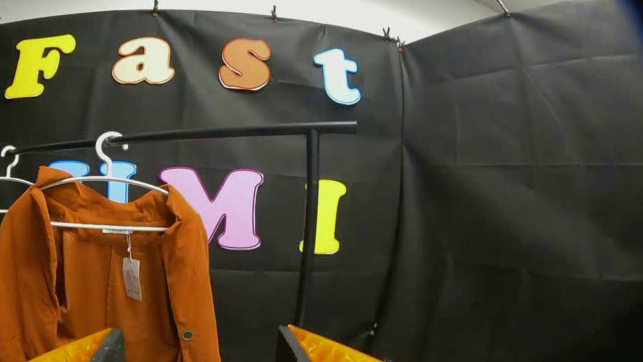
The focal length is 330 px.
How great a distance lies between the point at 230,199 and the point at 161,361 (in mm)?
654

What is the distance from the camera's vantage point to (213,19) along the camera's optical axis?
112.8 centimetres

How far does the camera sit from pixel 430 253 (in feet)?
3.94

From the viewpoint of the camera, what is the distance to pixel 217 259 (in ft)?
3.39

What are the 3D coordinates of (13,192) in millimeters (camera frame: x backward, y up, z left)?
(-713, -40, 1028)

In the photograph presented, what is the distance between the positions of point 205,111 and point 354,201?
2.221ft

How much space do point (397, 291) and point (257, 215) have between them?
0.69 metres

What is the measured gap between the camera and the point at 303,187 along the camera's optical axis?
117.7cm

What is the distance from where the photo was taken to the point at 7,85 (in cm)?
71.7

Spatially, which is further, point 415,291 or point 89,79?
point 415,291

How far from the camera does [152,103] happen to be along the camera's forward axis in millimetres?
1004

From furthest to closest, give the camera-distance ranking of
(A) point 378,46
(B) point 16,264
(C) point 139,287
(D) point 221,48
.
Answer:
(A) point 378,46, (D) point 221,48, (C) point 139,287, (B) point 16,264

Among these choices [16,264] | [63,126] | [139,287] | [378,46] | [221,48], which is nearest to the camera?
[16,264]

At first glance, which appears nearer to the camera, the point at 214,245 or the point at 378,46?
the point at 214,245

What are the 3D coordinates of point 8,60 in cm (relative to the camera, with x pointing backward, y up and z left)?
(-71.5, 59.0, 115.2)

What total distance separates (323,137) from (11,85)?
49.39 inches

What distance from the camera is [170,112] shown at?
3.370ft

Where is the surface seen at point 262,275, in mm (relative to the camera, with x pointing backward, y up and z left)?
(-1092, -384, 196)

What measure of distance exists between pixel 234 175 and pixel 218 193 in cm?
9.1

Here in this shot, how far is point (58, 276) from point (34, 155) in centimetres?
73.3

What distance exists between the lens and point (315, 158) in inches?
17.31

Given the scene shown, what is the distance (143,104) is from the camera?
3.245ft

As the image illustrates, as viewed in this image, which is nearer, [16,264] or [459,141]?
[16,264]
